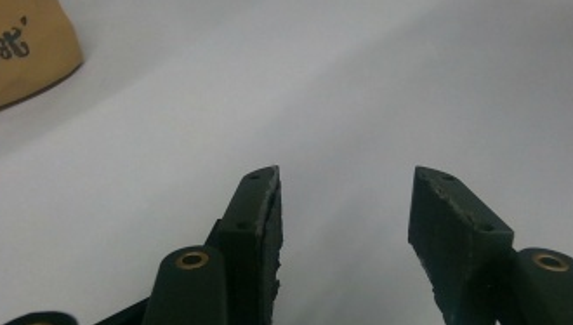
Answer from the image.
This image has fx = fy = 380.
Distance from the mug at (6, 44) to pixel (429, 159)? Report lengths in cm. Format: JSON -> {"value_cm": 21.6}
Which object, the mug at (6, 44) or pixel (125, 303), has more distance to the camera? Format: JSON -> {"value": "mug at (6, 44)"}
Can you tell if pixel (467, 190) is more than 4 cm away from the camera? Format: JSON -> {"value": true}
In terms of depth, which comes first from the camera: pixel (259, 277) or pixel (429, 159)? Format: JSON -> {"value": "pixel (259, 277)"}
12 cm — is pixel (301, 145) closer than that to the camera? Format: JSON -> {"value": false}
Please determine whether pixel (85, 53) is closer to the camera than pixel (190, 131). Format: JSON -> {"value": false}
